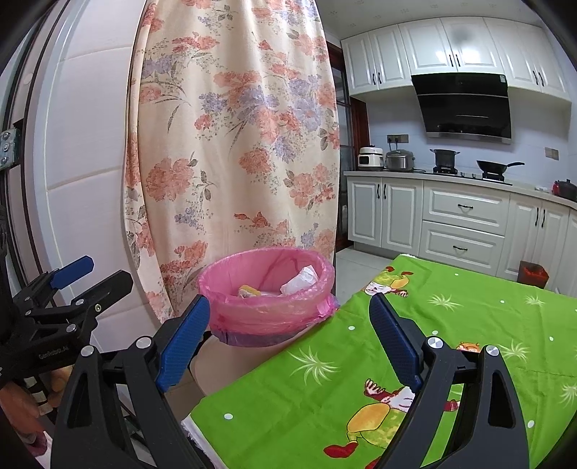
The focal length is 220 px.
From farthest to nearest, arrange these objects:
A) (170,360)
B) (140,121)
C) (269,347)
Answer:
(140,121), (269,347), (170,360)

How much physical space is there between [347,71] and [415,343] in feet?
8.44

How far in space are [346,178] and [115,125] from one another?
198.5 cm

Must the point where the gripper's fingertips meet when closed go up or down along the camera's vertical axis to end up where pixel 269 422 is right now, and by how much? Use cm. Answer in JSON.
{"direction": "down", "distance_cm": 17.3}

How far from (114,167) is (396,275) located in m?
0.66

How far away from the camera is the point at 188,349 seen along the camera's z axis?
85mm

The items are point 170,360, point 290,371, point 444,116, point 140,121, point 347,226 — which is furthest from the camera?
point 347,226

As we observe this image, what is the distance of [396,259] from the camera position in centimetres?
54.9

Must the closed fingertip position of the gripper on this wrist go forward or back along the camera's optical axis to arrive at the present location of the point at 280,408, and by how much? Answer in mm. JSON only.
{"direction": "forward", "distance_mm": 79}

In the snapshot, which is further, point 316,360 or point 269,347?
point 269,347

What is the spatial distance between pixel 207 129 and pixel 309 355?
1.707 feet

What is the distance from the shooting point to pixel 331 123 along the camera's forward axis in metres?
0.71

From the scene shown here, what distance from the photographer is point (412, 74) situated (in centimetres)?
134.7

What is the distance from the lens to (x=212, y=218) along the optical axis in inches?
20.85

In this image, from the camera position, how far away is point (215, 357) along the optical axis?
0.45 m

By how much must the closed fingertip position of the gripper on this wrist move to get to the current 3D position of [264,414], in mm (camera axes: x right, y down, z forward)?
(-31, 170, 70)

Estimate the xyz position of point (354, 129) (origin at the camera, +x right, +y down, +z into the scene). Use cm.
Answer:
(71.8, -121.0, 219.3)

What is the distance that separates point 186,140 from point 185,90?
126 mm

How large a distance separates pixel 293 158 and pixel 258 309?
0.49 m

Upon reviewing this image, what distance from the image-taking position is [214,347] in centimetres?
47.9

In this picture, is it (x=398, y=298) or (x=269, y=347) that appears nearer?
(x=269, y=347)

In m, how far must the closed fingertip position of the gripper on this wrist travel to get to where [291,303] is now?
0.17

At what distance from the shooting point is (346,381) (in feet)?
0.78

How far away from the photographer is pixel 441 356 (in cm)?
5.9

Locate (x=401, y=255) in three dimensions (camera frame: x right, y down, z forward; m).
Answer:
(0.314, 0.049, 0.566)

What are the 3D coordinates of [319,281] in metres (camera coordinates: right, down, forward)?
(0.046, 0.067, 0.339)
